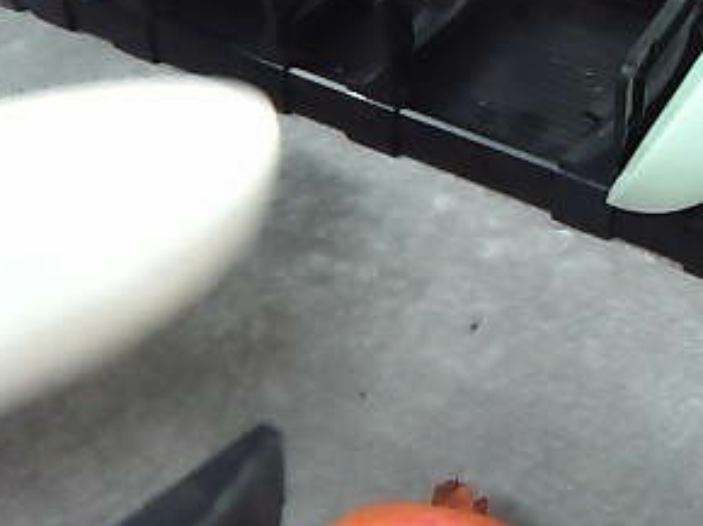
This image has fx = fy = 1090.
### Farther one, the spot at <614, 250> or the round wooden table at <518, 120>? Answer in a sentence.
I can't answer that: there isn't a round wooden table in the photo.

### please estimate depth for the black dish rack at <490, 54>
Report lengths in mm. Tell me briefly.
About 443 millimetres from the camera.

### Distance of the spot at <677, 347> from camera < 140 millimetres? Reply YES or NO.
NO

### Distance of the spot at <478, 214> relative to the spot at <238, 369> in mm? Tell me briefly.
Close to 101 millimetres.

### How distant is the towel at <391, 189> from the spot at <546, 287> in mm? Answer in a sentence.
I can't see the towel here.

